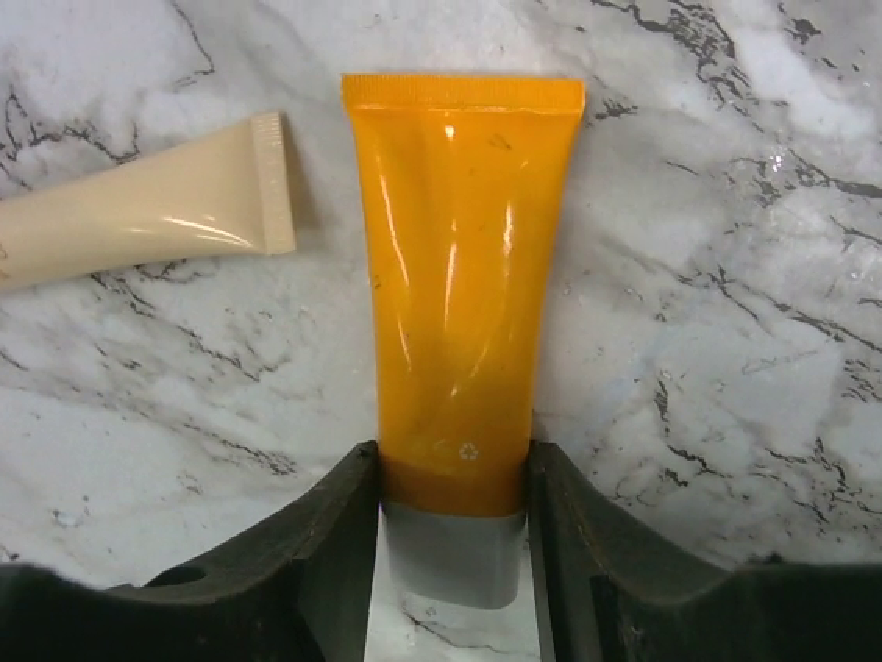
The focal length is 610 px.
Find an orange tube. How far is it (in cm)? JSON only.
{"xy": [462, 266], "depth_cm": 11.8}
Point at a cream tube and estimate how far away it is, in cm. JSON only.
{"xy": [141, 211], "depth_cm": 12.6}
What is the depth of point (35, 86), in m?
0.132
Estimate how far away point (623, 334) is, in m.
0.138
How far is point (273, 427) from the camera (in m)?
0.158
